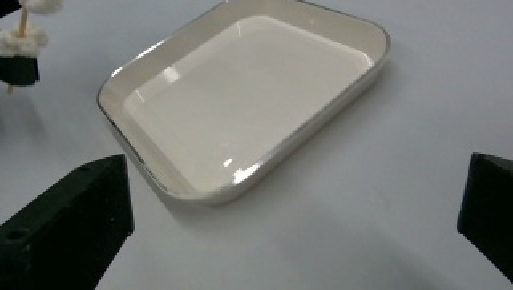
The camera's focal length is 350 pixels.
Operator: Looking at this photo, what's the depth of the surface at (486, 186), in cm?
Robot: 8.2 cm.
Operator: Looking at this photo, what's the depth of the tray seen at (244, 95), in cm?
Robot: 21.8 cm.
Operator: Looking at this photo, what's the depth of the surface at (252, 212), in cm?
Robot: 16.3 cm.
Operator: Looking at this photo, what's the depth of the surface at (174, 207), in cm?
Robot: 17.8 cm.
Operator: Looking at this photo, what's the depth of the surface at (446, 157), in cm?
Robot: 15.3 cm.
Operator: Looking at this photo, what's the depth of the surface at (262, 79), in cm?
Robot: 22.4 cm.
